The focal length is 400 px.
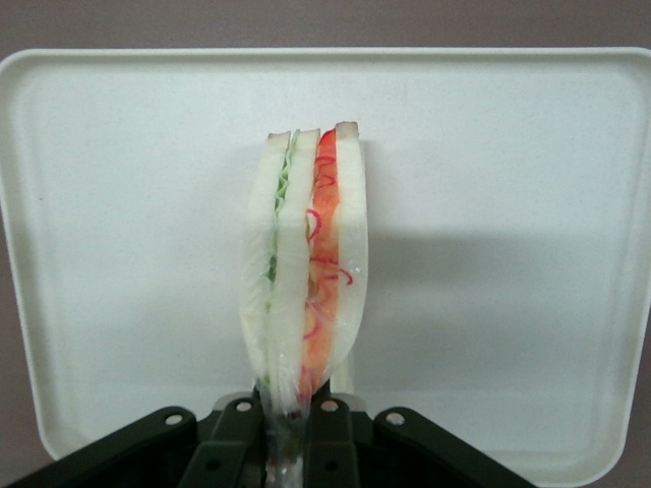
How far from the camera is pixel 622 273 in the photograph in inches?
9.31

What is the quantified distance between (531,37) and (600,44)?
37mm

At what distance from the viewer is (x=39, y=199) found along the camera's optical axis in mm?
237

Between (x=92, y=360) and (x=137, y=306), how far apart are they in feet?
0.168

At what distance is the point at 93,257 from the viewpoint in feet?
0.801

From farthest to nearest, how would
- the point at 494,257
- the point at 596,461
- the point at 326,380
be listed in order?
the point at 596,461, the point at 494,257, the point at 326,380

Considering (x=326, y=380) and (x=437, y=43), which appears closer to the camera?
(x=326, y=380)

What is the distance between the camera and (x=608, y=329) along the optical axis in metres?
0.244

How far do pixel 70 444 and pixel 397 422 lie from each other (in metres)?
0.268

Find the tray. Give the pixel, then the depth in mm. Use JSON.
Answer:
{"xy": [509, 153], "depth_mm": 224}

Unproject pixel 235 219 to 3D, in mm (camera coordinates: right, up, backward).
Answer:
(-56, 18, -237)

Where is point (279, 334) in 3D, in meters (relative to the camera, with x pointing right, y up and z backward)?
(-0.016, -0.028, -0.130)

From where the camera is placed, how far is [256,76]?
220 mm

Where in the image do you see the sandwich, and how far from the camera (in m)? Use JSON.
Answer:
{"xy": [306, 276], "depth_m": 0.138}

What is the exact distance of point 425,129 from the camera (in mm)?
223

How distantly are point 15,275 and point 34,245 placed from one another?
0.076ft

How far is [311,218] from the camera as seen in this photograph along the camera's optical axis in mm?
146

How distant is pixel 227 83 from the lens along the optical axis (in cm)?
22.1

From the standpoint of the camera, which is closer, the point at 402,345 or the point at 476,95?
the point at 476,95
